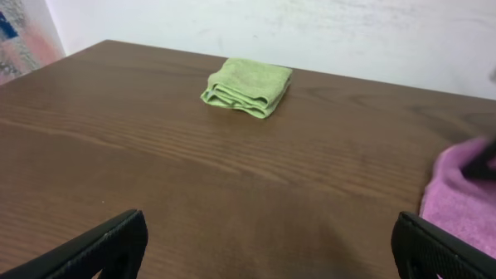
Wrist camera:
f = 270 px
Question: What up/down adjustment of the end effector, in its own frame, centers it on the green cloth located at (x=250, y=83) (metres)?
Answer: down 0.062 meters

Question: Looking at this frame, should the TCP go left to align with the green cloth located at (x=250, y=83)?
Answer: yes

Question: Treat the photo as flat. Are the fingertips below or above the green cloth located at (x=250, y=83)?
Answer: below

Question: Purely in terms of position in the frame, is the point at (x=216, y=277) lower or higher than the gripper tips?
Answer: lower

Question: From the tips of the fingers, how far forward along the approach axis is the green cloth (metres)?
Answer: about 0.387 meters

